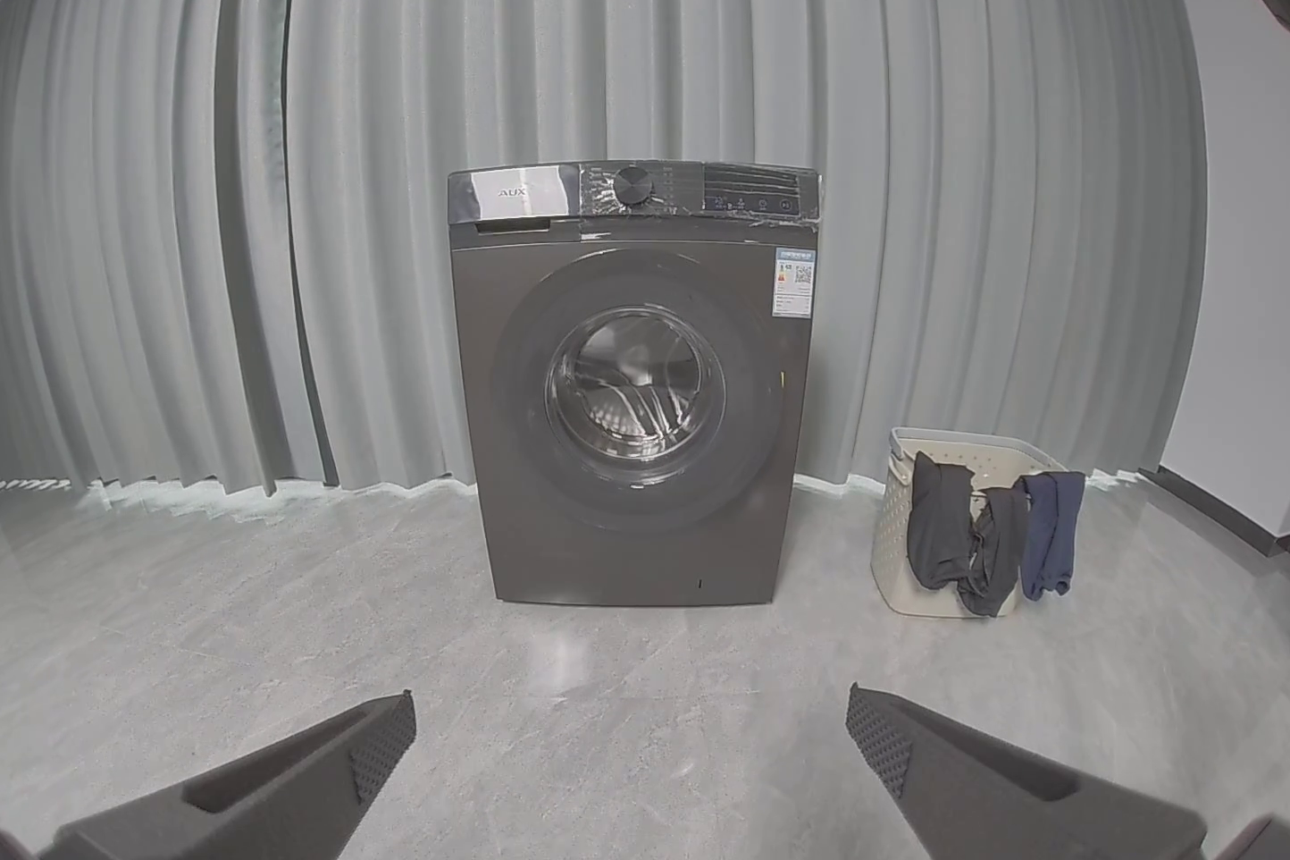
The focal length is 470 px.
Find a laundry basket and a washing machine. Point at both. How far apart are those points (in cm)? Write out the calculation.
Laundry basket: at (993, 459), depth ≈ 92.7 cm
Washing machine: at (631, 302), depth ≈ 68.1 cm
Gap in the image plane ≈ 90.7 cm
Depth gap = 92.7 - 68.1 = 24.6 cm
Distance = √(gap in the image plane² + depth gap²) = √(90.7² + 24.6²) = 94.0 cm
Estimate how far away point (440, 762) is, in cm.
61.6
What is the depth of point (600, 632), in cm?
89.6
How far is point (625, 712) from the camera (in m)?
0.714
